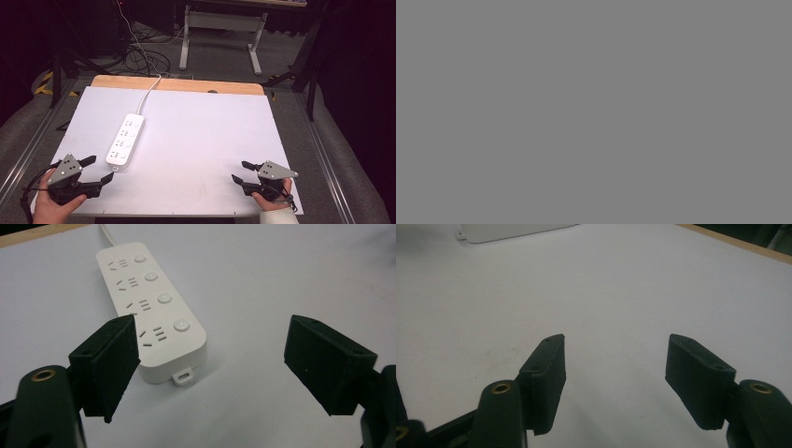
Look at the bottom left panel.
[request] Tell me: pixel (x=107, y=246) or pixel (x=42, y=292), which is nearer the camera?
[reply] pixel (x=42, y=292)
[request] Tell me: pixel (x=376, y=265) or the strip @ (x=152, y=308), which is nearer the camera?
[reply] strip @ (x=152, y=308)
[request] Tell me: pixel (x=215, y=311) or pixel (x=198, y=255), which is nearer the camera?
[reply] pixel (x=215, y=311)
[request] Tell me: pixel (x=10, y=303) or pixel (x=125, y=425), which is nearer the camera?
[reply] pixel (x=125, y=425)
